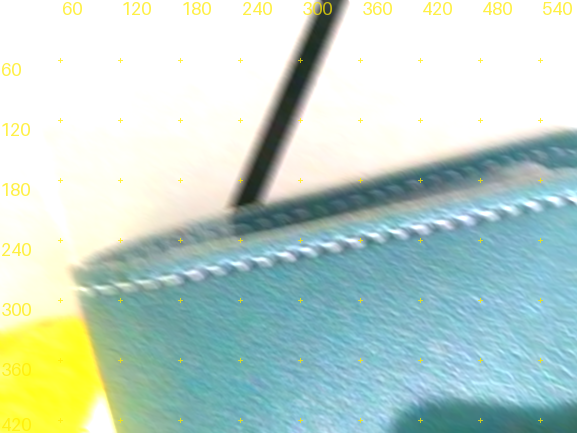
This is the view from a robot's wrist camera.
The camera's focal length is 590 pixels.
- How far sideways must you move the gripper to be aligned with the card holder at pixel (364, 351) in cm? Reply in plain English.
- For the card holder at pixel (364, 351): 0.3 cm to the left.
